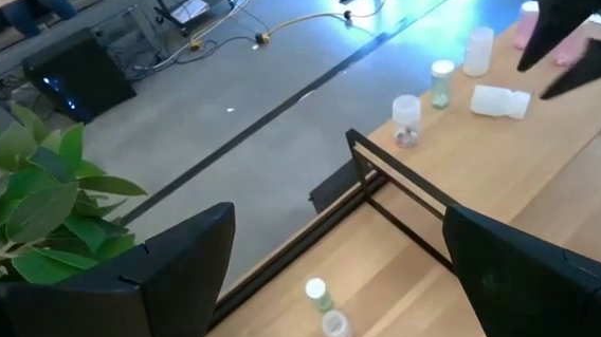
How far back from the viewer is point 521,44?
0.489 meters

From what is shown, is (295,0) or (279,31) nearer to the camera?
(279,31)

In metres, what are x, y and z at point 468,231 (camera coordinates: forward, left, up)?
(0.089, -0.045, -0.017)

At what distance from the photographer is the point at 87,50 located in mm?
2346

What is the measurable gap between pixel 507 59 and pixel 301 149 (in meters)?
1.409

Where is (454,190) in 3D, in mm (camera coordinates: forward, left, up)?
(376, -172, -25)

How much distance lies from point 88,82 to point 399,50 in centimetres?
218.3

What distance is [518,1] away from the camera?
224.0 centimetres

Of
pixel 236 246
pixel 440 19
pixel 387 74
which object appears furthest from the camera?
pixel 440 19

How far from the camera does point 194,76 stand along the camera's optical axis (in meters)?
2.591

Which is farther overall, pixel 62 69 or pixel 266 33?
pixel 266 33

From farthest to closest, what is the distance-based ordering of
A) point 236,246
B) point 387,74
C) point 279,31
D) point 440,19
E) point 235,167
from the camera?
point 279,31 → point 440,19 → point 387,74 → point 235,167 → point 236,246

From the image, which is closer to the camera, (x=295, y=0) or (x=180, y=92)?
(x=180, y=92)

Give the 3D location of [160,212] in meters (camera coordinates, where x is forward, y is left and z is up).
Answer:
(1.817, 0.736, -0.233)

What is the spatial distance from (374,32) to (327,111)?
2.766 ft

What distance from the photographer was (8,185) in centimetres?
17.4

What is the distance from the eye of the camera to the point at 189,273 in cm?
7.8

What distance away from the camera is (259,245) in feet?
5.073

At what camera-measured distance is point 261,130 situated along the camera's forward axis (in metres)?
2.031

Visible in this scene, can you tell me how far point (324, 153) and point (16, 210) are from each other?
166.9 cm

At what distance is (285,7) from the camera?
2.936m

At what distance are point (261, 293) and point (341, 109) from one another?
1.593 metres

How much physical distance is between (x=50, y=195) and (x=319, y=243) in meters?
0.419
